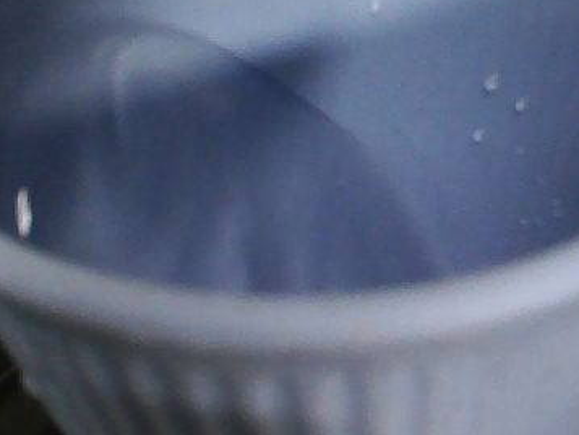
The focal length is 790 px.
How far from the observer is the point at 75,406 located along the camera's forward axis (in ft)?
0.23

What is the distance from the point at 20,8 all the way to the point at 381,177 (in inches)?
2.42

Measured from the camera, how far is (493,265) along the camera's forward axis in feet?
0.38

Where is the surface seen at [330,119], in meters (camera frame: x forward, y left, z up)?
(0.124, -0.006, 0.015)

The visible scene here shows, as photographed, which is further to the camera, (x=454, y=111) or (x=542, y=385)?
(x=454, y=111)

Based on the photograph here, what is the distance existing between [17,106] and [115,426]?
0.04m

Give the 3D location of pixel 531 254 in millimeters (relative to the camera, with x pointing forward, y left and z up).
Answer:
(120, -37, -6)

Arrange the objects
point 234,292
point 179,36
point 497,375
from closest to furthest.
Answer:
point 497,375 < point 179,36 < point 234,292

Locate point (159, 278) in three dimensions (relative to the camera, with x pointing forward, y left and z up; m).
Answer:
(0.120, 0.019, -0.009)

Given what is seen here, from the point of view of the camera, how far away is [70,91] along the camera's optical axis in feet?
0.32

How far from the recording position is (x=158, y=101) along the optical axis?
0.359ft

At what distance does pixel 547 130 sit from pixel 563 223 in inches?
0.51

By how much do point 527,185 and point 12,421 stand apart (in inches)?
2.86

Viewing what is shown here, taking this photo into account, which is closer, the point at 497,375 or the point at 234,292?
the point at 497,375

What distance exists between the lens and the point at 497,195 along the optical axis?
0.386 ft

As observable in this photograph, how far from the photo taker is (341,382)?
5.3cm

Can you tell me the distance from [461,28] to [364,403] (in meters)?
0.07

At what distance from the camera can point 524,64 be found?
10.4 cm

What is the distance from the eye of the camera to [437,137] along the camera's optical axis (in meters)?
0.12

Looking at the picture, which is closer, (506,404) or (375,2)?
(506,404)

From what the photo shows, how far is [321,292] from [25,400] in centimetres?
5.5

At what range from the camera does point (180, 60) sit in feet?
0.36

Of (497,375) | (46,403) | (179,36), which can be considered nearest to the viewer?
(497,375)
